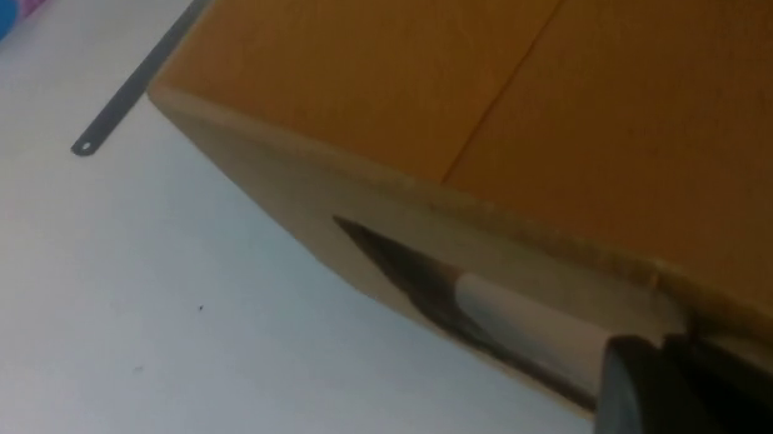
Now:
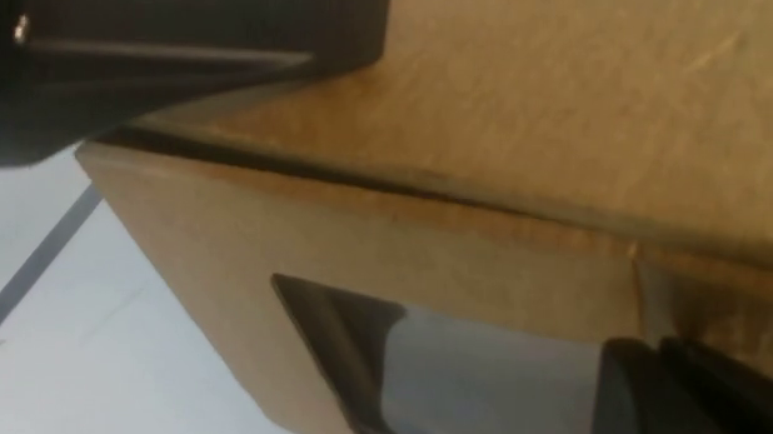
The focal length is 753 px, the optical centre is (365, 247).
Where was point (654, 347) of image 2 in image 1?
on the gripper
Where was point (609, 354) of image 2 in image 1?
on the gripper
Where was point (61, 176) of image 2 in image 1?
out of view
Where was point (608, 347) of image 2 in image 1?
on the gripper
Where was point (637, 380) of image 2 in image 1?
on the gripper
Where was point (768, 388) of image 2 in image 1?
on the gripper
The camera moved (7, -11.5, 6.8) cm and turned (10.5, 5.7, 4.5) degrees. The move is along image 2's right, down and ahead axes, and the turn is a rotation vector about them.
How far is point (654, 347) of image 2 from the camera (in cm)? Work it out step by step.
Match in image 1: it moves with the camera, so can't triangulate
Depth by eye ≈ 11.6 cm
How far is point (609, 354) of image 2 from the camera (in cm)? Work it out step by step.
Match in image 1: it moves with the camera, so can't triangulate
Depth by eye ≈ 10.9 cm
